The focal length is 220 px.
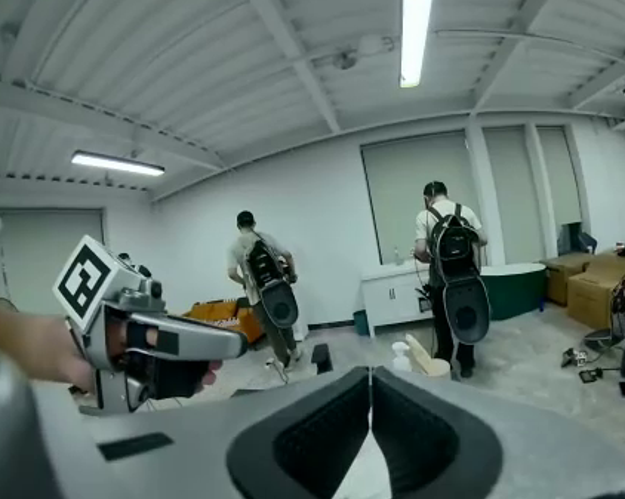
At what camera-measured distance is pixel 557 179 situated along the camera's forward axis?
2097 millimetres

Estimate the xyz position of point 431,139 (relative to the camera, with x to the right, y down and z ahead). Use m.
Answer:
(1.699, -1.676, 2.831)

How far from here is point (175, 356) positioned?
0.557 feet

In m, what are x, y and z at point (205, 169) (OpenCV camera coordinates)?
(-1.852, -1.336, 3.696)

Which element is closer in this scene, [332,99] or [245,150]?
[332,99]

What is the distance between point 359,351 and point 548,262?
2.731 meters

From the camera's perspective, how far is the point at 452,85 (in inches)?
81.62

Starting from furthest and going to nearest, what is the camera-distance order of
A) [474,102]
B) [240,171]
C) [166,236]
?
1. [166,236]
2. [240,171]
3. [474,102]

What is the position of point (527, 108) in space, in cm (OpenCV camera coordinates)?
(291.7, -211.8, 195.1)

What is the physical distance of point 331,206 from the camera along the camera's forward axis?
328.7 centimetres

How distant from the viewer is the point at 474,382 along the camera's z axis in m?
1.260

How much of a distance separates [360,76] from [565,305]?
3.659 m

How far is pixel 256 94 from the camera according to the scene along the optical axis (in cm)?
221.3

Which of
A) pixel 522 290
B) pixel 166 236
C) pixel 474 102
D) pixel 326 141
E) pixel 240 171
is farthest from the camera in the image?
pixel 166 236

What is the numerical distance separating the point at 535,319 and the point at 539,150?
2.504m

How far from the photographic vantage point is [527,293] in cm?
184.7

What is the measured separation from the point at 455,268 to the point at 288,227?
2.587m

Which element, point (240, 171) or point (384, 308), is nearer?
point (384, 308)

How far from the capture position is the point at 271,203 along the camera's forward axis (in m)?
3.565

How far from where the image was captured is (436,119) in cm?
267.8

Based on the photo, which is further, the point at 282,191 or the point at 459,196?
the point at 282,191

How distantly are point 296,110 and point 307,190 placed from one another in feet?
3.754

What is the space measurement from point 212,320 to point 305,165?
2940mm
